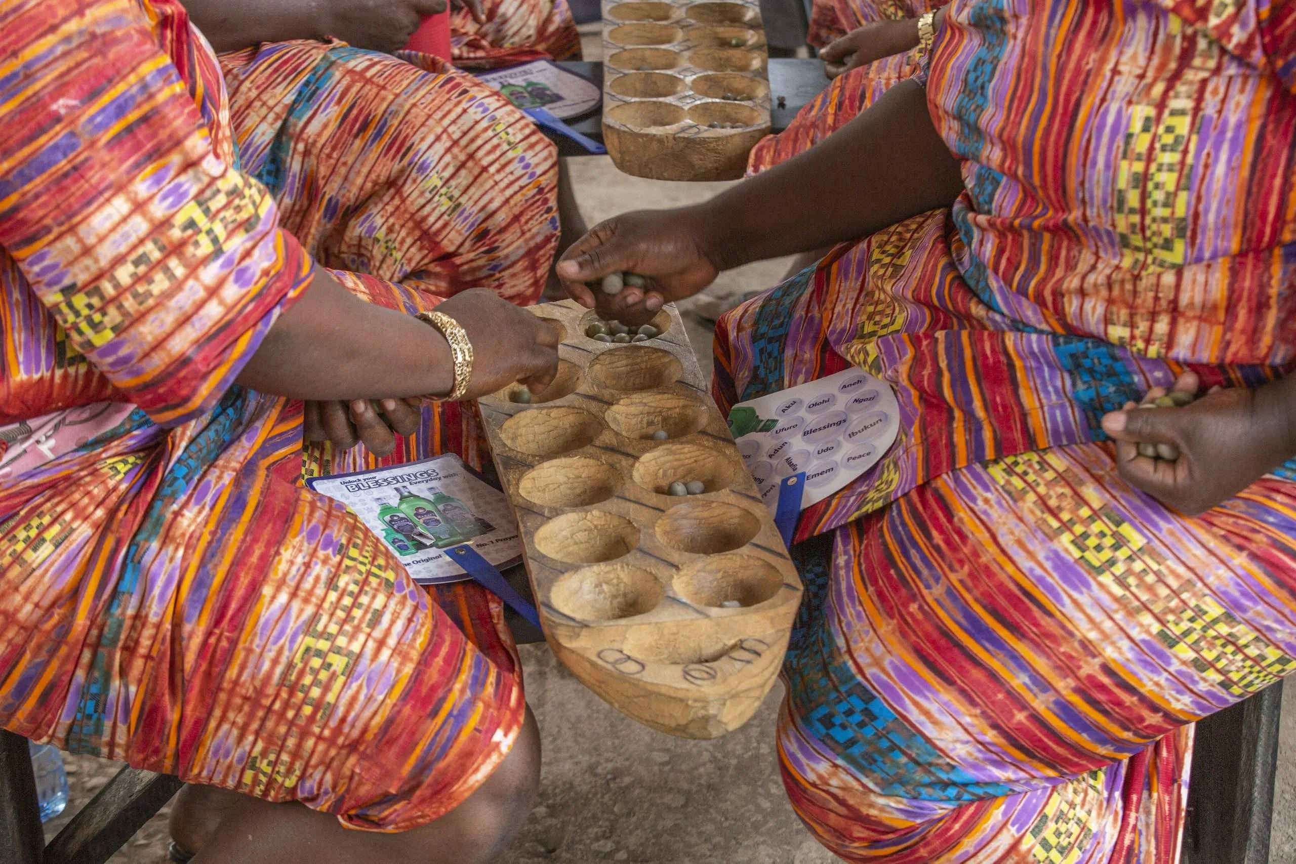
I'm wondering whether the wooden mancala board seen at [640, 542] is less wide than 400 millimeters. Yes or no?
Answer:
yes
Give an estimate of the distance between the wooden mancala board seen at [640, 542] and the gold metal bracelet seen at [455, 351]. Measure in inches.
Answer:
7.5 inches
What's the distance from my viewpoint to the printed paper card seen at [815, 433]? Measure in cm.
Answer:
147.9 centimeters
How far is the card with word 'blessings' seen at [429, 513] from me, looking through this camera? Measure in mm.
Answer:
1425 millimeters
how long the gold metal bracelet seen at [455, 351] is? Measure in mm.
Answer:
62 millimeters
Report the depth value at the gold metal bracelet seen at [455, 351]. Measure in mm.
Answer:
1326 millimeters
